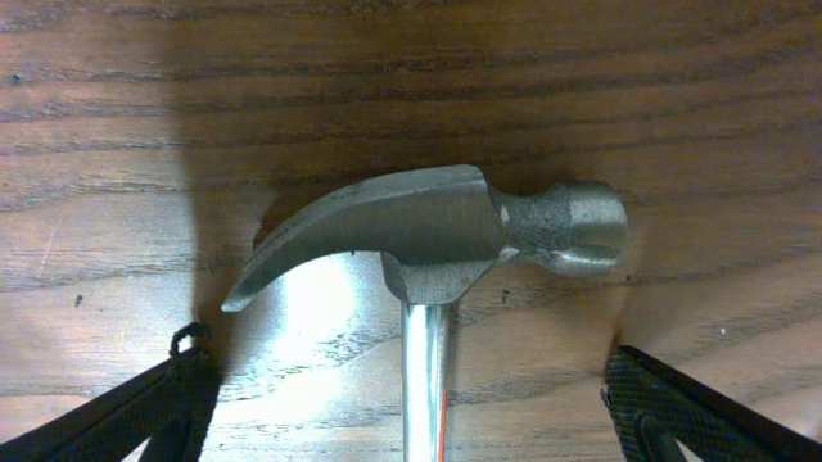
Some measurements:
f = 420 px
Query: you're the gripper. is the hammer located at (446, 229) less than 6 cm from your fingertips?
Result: Yes.
